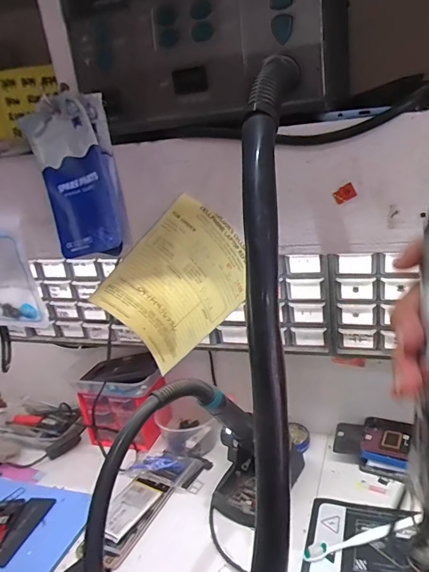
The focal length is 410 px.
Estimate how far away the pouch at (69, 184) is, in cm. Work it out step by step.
Edges: (56, 94), (91, 257)
Physical size across the view ≈ 13.5 cm
Size in the image = sqrt((91 - 56)^2 + (257 - 94)^2) = 167 px
Depth = focal length * physical size / size in the image = 410 * 13.5 / 167 = 33.1 cm
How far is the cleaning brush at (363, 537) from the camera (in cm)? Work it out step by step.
Edges: (303, 556), (422, 516)
Physical size across the view ≈ 16.9 cm
Size in the image = sqrt((422 - 303)^2 + (556 - 516)^2) = 126 px
Depth = focal length * physical size / size in the image = 410 * 16.9 / 126 = 55.0 cm
